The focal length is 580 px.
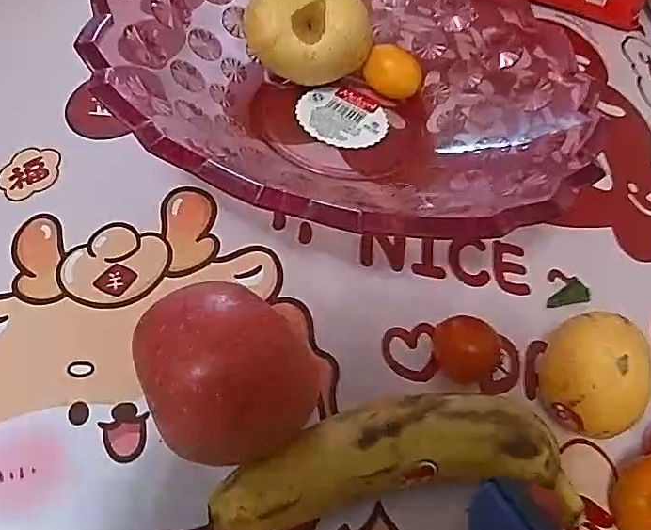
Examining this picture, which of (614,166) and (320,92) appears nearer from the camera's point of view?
(320,92)

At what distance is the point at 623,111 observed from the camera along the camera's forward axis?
0.414 metres

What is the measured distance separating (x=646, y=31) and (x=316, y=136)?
1.509 ft

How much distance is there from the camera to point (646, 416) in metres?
0.261

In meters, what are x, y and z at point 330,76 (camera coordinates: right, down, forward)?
(0.006, -0.109, 0.324)

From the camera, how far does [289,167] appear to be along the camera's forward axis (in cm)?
30.1

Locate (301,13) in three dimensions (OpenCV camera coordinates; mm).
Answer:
(-9, -141, 304)

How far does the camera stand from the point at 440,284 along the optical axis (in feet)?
0.922

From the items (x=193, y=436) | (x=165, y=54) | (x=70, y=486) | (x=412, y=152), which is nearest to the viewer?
(x=193, y=436)

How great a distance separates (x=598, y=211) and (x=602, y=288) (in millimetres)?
60

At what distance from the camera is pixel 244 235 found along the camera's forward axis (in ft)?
0.907

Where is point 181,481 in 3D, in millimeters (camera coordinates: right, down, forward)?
(-54, 83, 205)

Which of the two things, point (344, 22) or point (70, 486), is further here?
point (344, 22)

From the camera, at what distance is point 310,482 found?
0.612 feet

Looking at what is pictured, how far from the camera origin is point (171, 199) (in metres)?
0.282

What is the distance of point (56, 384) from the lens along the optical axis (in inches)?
8.56

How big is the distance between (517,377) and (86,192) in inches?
9.11

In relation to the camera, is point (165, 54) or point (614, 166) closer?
point (165, 54)

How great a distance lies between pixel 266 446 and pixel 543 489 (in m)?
0.113

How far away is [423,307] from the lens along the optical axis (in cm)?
27.1

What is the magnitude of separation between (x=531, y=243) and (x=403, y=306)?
94 millimetres

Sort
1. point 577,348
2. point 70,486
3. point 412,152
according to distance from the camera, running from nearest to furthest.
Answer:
point 70,486, point 577,348, point 412,152

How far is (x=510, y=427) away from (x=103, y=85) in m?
0.212
